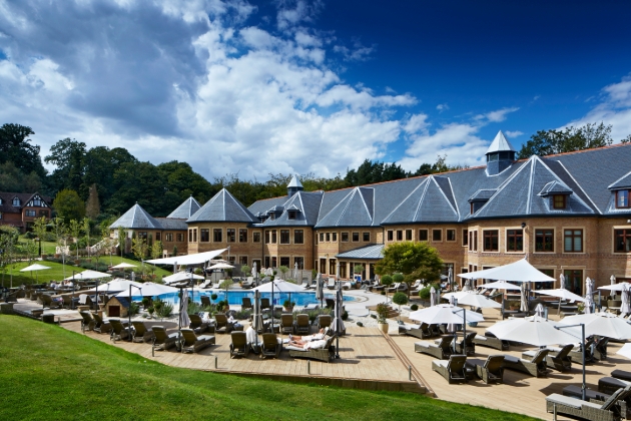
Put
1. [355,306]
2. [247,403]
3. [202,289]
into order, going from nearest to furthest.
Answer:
[247,403] < [355,306] < [202,289]

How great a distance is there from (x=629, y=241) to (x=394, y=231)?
1693 centimetres

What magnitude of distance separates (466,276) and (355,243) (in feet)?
63.0

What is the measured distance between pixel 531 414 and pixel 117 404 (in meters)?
8.82

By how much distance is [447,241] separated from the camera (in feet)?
117

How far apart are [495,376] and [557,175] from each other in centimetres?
2294

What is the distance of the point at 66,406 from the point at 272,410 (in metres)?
3.62

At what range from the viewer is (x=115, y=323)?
16.3 metres

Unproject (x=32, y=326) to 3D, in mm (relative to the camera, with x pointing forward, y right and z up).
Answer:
(16109, -10659, -4358)

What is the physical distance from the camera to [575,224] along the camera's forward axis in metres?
28.0

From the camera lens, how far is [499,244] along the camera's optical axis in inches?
1188

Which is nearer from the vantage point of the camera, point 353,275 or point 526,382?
point 526,382

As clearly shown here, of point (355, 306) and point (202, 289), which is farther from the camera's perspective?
point (202, 289)

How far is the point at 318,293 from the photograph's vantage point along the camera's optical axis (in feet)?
66.4

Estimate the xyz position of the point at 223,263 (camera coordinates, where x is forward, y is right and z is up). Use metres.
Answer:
(37.47, -8.03, -4.61)

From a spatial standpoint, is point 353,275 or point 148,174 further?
point 148,174

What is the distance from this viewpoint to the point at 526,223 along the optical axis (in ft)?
94.3

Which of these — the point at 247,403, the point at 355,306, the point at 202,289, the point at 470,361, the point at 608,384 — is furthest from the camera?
the point at 202,289

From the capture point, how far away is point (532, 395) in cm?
1111

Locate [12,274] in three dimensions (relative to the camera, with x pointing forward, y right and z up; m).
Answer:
(32.88, -23.29, -4.89)

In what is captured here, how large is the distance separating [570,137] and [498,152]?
37.1 meters

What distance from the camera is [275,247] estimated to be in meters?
46.1

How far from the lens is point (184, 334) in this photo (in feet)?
47.4
